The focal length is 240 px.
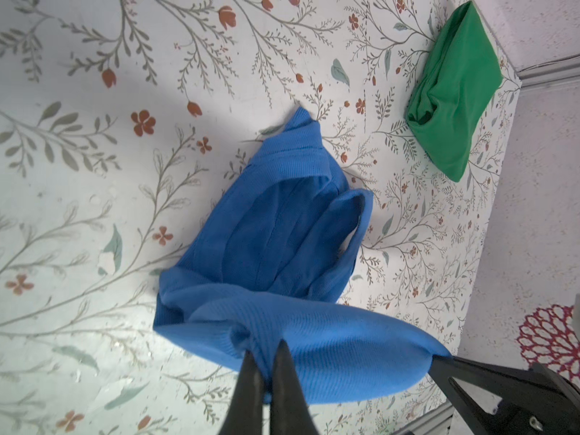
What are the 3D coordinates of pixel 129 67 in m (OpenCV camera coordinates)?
(-0.109, -0.096, 0.157)

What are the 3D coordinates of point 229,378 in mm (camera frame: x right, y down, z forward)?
(-61, 150, 239)

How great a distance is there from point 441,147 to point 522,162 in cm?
43.0

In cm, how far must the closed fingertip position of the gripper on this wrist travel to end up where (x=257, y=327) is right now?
1.3

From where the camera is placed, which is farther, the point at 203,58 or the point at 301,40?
the point at 301,40

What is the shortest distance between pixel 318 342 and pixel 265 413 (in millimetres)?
115

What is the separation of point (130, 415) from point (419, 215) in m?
0.429

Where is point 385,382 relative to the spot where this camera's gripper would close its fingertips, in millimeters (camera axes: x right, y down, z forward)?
(59, 32, 42)

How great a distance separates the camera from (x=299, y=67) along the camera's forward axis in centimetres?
23.7

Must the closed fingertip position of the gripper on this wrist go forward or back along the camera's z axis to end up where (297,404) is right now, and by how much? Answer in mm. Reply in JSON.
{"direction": "back", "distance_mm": 30}

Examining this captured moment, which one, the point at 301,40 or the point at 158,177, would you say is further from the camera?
the point at 301,40

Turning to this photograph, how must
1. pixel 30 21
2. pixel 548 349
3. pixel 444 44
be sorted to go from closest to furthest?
pixel 30 21, pixel 444 44, pixel 548 349

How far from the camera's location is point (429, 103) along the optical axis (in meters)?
0.326

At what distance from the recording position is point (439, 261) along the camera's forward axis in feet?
1.547

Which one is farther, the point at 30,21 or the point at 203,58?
the point at 203,58

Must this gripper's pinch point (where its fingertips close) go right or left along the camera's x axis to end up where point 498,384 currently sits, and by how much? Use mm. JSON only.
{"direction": "right", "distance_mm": 163}

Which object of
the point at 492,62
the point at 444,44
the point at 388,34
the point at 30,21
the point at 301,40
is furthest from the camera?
the point at 492,62

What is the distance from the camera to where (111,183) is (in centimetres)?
16.0

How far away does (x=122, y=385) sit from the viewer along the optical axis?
182 millimetres

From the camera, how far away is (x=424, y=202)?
16.21 inches

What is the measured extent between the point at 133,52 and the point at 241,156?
0.330 ft

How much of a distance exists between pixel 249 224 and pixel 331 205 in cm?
9.8

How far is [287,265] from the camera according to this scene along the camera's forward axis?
254 millimetres

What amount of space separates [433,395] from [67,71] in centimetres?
74.4

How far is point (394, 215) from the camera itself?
1.200 ft

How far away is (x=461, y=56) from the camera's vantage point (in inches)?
13.10

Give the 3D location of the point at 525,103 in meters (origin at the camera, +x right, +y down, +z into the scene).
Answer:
(0.557, -0.253, 0.629)
